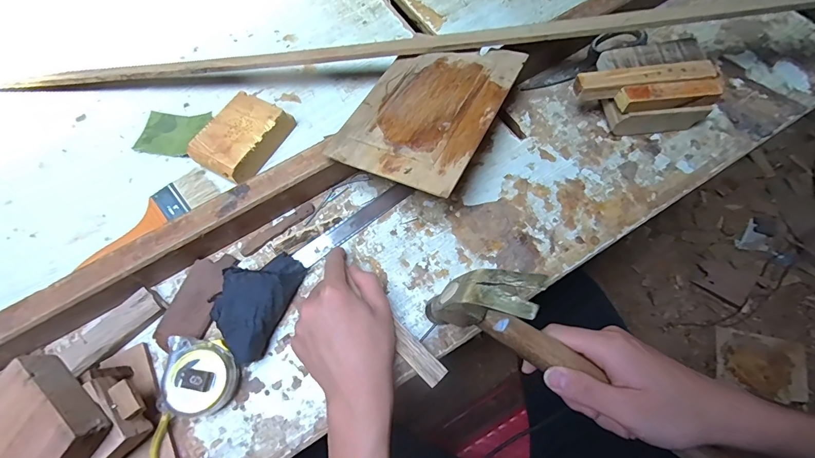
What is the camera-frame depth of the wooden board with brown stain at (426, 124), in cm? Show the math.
Edge pixels: (502, 49), (420, 190)
Physical size across the view ≈ 18.2 cm
Size in pixels = sqrt((502 - 420)^2 + (190 - 49)^2) = 163 px
Focal length ≈ 400 px
Distance = focal length * physical size / size in pixels = 400 * 18.2 / 163 = 44.7 cm
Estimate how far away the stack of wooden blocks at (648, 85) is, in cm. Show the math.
Edge pixels: (576, 94), (719, 72)
Physical size across the view ≈ 17.2 cm
Size in pixels = sqrt((719 - 576)^2 + (94 - 72)^2) = 145 px
Distance = focal length * physical size / size in pixels = 400 * 17.2 / 145 = 47.4 cm
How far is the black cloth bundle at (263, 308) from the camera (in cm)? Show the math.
Edge pixels: (292, 257), (236, 362)
Physical size across the view ≈ 12.4 cm
Size in pixels = sqrt((292 - 236)^2 + (362 - 257)^2) = 119 px
Distance = focal length * physical size / size in pixels = 400 * 12.4 / 119 = 41.7 cm
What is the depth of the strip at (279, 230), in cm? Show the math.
Edge pixels: (241, 253), (313, 204)
Physical size across the view ≈ 10.0 cm
Size in pixels = sqrt((313 - 241)^2 + (253 - 204)^2) = 87 px
Distance = focal length * physical size / size in pixels = 400 * 10.0 / 87 = 46.0 cm
